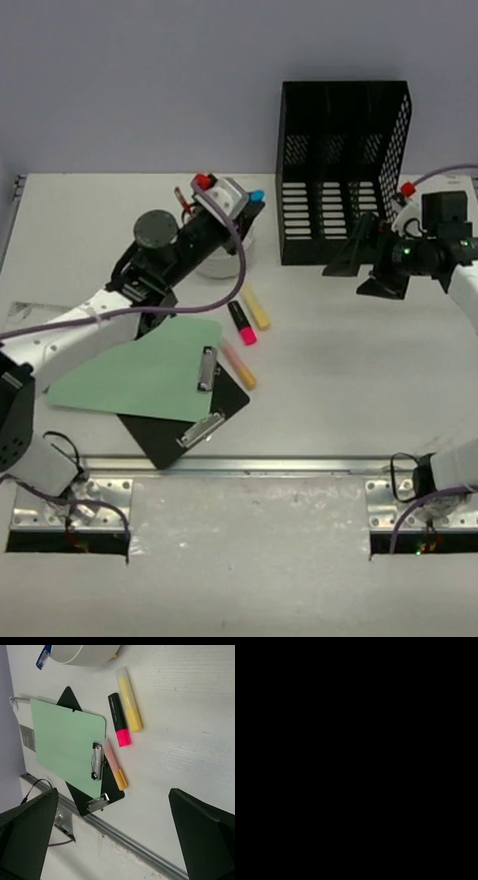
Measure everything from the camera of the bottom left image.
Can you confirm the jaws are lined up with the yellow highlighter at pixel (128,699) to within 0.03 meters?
no
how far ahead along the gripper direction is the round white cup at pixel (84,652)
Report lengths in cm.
About 24.4 centimeters.
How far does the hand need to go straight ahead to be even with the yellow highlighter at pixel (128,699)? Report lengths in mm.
It's 234 millimeters.
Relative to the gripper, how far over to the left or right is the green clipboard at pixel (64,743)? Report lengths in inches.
5.4 inches left or so.
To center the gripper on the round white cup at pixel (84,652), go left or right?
The answer is left.
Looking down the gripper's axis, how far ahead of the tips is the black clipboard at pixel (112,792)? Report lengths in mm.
Around 174 millimeters to go.
